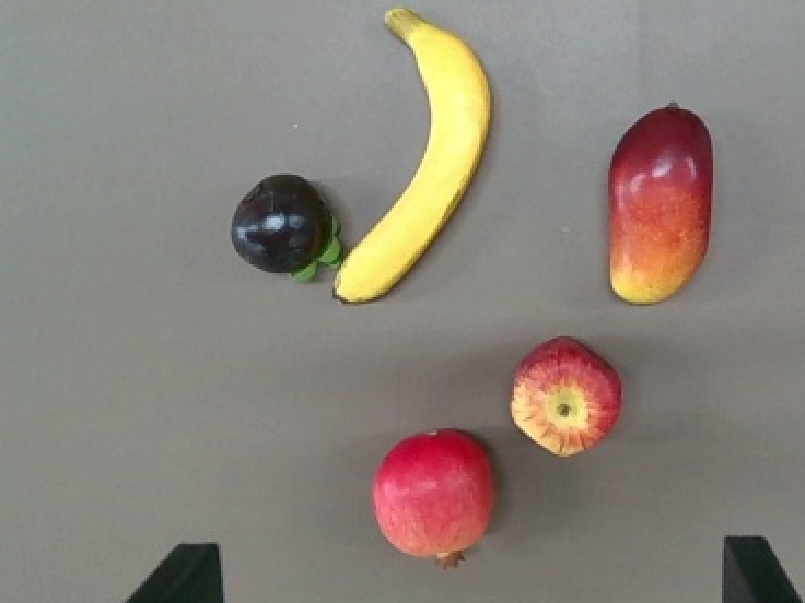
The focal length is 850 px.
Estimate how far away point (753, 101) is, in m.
0.543
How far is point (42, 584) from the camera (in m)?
0.601
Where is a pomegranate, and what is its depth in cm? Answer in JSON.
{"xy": [436, 492], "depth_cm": 51.6}
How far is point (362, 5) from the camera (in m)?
0.547
